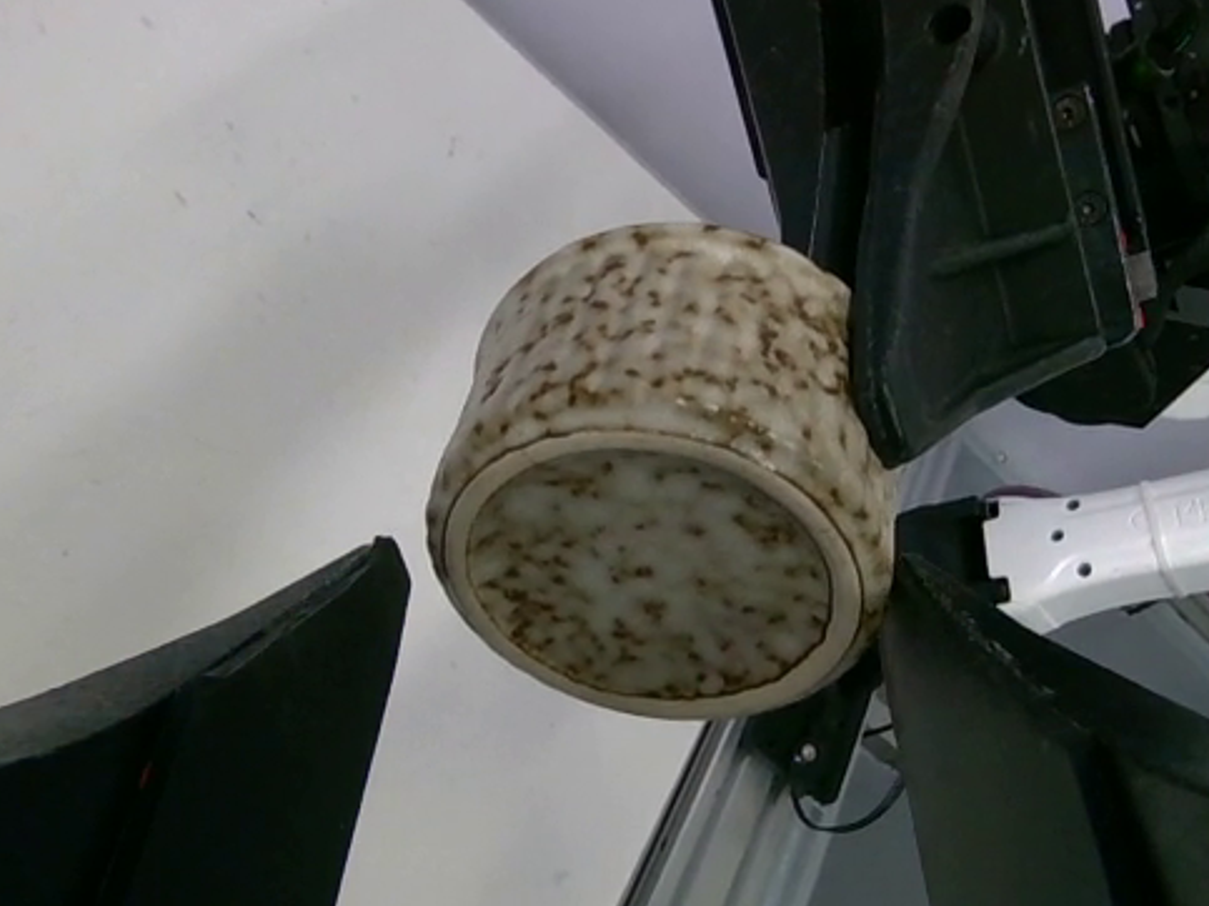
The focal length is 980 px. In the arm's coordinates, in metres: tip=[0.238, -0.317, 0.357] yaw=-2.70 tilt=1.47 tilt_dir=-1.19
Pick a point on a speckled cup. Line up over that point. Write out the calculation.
Speckled cup: pixel (662, 511)
Where the gripper would land: (638, 570)
Offset right in the picture ≈ -0.011 m (as if seen from straight overhead; perspective puts the point's pixel right of the landing spot)
Offset up in the picture ≈ -0.004 m
Picture right, in the arm's axes = (cos(yaw), sin(yaw)) = (cos(-2.70), sin(-2.70)) = (-0.904, -0.427)
Picture up, in the arm's axes = (-sin(yaw), cos(yaw)) = (0.427, -0.904)
Move = offset right × picture right + offset up × picture up = -0.011 × (-0.904, -0.427) + (-0.004) × (0.427, -0.904) = (0.008, 0.008) m
Goal = tip + move = (0.238, -0.317) + (0.008, 0.008) = (0.246, -0.309) m
Length of the move = √(0.008² + 0.008²) = 0.011 m
Lined up before moving (within 0.02 m)? 0.011 < 0.02, so yes
